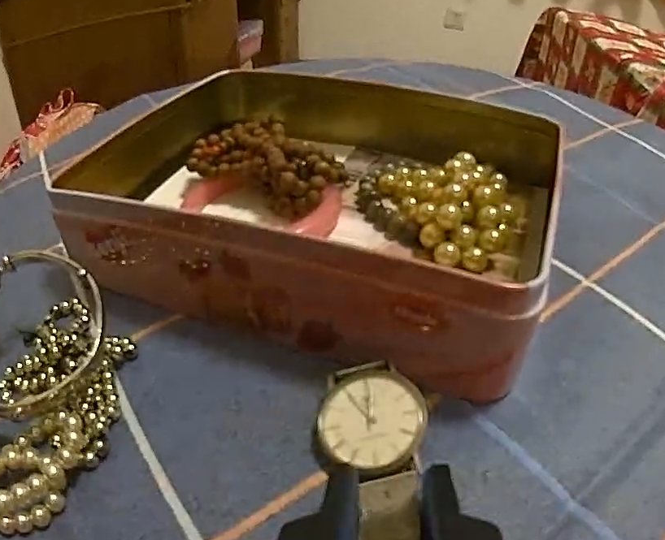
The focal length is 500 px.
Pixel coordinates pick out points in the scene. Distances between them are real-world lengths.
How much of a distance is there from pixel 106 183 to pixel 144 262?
7.2 cm

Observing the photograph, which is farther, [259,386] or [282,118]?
[282,118]

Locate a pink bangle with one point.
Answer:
(269, 203)

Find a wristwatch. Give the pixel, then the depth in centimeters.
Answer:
(371,422), 13.5 centimeters

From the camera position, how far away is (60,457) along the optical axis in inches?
5.12

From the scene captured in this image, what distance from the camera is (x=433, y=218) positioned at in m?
0.211

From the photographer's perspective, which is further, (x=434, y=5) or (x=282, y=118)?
(x=434, y=5)

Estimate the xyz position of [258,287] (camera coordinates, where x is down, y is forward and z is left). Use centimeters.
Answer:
(0.5, 16.4, 2.4)

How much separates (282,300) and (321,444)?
1.92 inches

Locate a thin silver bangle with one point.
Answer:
[79,278]

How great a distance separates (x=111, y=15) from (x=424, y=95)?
1103 mm

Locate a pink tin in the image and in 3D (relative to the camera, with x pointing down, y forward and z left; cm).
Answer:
(318, 296), at (0.8, 15.6, 0.4)

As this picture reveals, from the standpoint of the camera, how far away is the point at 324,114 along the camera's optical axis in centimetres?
28.9

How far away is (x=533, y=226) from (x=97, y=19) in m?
1.215

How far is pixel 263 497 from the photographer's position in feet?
0.431

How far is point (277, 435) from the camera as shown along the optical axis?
0.148m

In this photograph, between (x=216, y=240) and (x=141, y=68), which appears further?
(x=141, y=68)

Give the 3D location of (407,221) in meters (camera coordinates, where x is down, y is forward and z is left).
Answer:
(-0.022, 0.221, -0.033)

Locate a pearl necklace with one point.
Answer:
(17, 475)

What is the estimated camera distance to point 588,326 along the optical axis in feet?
0.596

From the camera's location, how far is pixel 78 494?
13.1 centimetres

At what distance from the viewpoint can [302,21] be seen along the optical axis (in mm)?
2113
